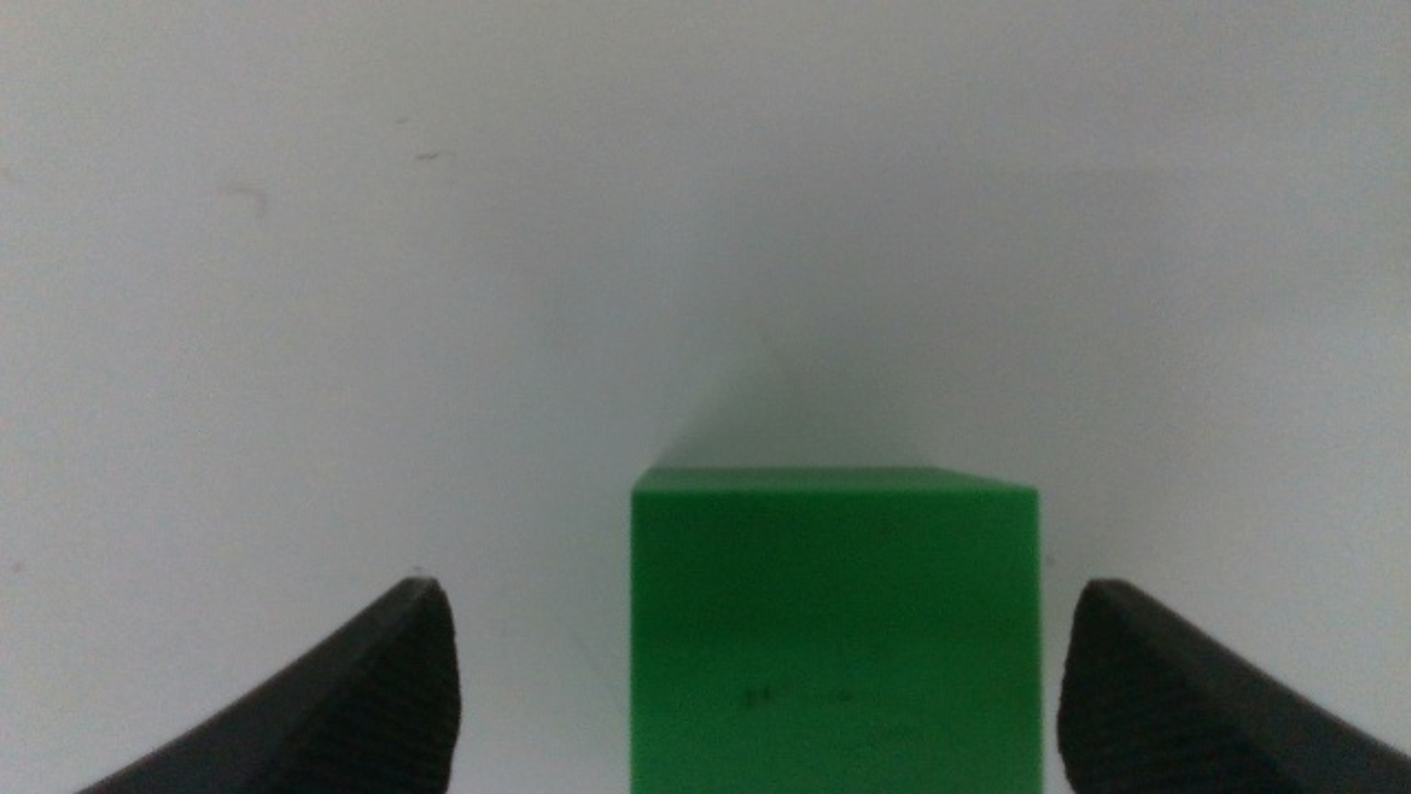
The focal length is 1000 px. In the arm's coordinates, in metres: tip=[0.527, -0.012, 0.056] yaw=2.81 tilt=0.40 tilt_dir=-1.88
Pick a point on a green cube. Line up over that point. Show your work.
Green cube: pixel (836, 629)
Spot straight below the gripper: (760, 658)
Offset right in the picture ≈ 0.009 m
Offset up in the picture ≈ 0.003 m
Picture right, in the arm's axes = (cos(yaw), sin(yaw)) = (cos(2.81), sin(2.81)) = (-0.946, 0.326)
Picture up, in the arm's axes = (-sin(yaw), cos(yaw)) = (-0.326, -0.946)
Move = offset right × picture right + offset up × picture up = 0.009 × (-0.946, 0.326) + 0.003 × (-0.326, -0.946) = (-0.009, 0.000) m
Goal = tip + move = (0.527, -0.012) + (-0.009, 0.000) = (0.518, -0.012) m
Distance to move = √((-0.009)² + 0.000²) = 0.009 m
Already lined up (within 0.02 m)? 0.009 < 0.02, so yes
